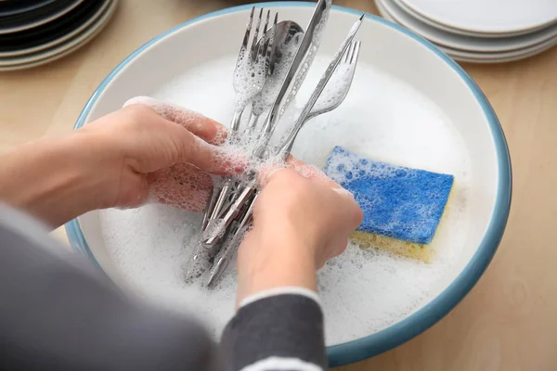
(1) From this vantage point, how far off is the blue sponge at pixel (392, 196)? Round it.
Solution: 52 cm.
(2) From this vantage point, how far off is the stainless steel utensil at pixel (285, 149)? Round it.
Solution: 51 cm.
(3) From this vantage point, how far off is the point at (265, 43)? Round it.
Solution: 56 cm.
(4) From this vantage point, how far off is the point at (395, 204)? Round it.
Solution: 52 cm.
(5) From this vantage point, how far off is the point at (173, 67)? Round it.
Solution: 60 cm.
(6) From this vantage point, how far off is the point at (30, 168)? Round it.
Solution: 42 cm.
